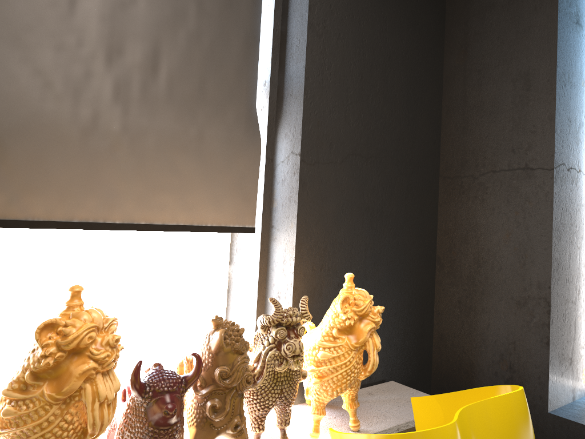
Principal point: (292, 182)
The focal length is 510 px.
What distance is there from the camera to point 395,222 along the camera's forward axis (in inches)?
111

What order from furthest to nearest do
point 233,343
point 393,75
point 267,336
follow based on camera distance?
point 393,75
point 267,336
point 233,343

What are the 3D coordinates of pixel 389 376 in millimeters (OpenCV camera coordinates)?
(538, 1071, 2789)

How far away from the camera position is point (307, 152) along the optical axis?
7.98 feet

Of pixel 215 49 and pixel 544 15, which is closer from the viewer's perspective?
pixel 215 49

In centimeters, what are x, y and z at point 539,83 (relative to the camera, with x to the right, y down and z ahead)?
(130, -52, 266)

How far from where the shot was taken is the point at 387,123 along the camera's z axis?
2798 millimetres

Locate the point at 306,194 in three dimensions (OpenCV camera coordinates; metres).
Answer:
(0.07, 0.05, 2.43)

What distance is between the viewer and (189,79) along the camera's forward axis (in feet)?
7.52

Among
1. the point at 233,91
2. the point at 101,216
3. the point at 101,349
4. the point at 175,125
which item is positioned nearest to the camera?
the point at 101,349

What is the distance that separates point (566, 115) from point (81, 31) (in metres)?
2.38

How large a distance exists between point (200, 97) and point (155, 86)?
8.6 inches

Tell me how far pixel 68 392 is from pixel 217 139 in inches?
52.3

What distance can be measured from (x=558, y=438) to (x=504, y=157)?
142cm

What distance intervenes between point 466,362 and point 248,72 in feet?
6.57

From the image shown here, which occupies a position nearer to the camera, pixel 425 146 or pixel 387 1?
pixel 387 1

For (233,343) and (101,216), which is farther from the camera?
(101,216)

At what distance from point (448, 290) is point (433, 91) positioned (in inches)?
47.0

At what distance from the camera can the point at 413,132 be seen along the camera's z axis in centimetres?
294

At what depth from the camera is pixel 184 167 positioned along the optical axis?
226cm

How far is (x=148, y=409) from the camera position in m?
1.46

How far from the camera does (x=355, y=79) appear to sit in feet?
8.68

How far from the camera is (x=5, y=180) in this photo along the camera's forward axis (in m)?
1.82
